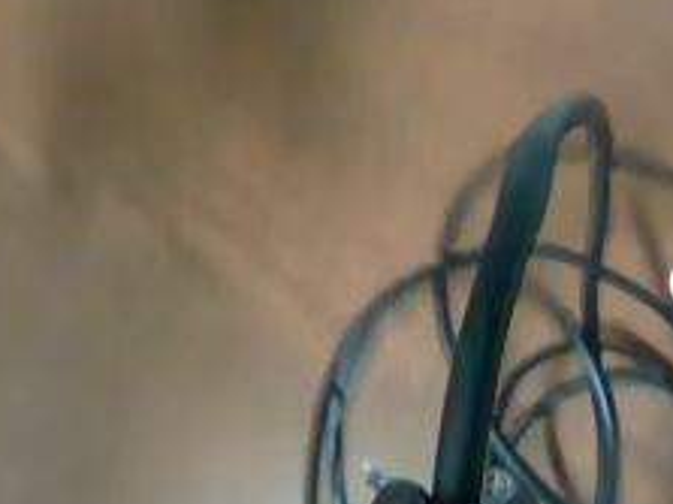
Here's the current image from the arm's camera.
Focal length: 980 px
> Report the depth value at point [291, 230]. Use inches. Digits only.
17.0
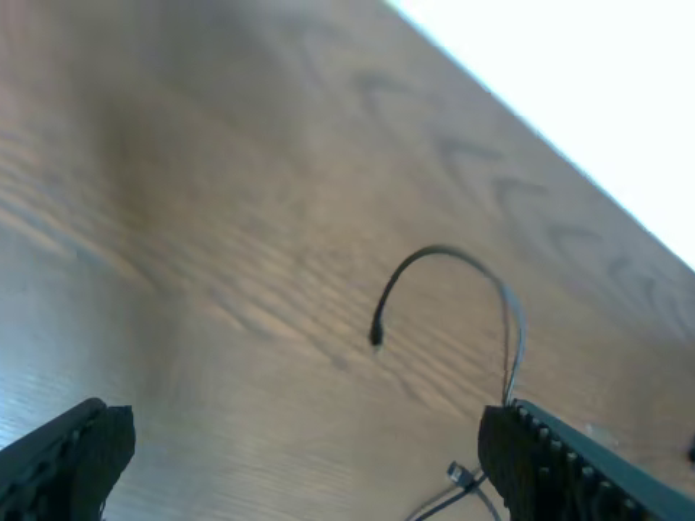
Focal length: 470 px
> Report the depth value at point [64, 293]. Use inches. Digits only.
11.7
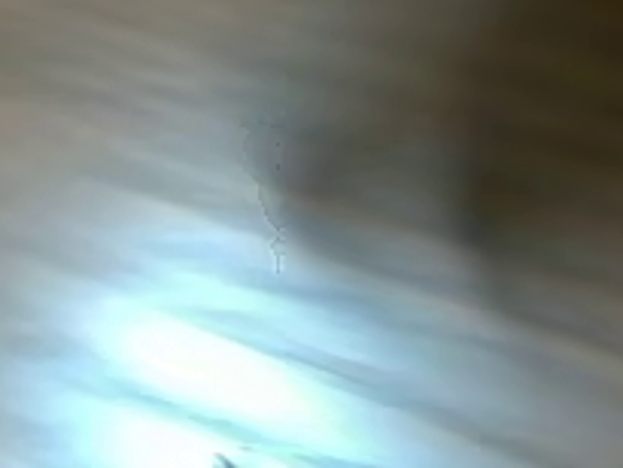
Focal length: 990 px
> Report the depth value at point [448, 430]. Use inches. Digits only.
5.1
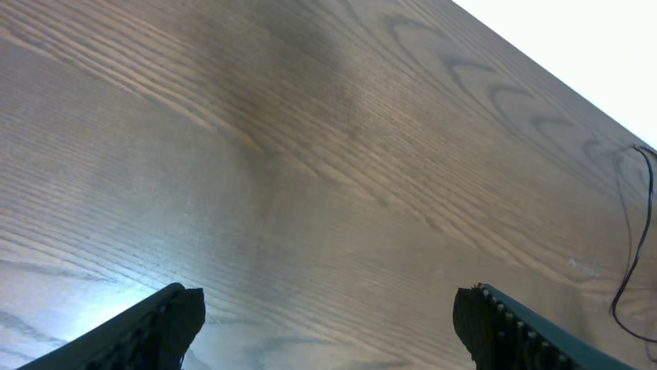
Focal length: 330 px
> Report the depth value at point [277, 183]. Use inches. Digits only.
15.7
